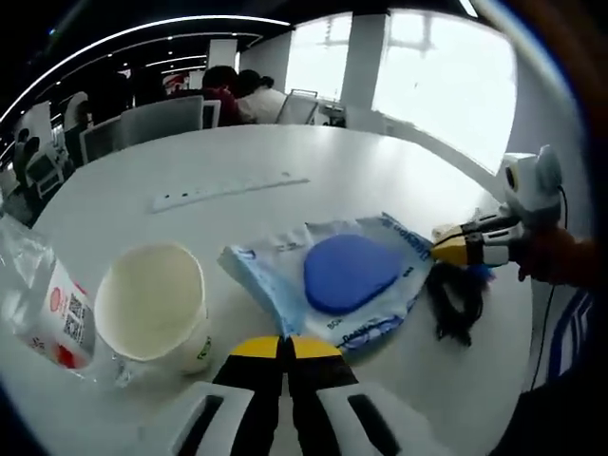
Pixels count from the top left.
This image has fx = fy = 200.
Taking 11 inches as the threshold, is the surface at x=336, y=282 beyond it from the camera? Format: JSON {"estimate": false}
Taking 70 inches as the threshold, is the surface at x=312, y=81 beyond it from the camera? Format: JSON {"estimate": true}
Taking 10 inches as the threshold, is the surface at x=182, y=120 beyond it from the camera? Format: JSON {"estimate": true}
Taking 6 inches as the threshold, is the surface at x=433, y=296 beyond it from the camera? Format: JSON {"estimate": true}
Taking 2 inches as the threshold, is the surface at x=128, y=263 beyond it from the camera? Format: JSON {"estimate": true}
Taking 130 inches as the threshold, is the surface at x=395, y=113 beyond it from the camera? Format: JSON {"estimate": false}
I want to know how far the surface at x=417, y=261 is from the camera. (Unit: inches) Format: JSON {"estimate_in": 7.7}
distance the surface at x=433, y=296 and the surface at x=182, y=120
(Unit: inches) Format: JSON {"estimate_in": 42.6}
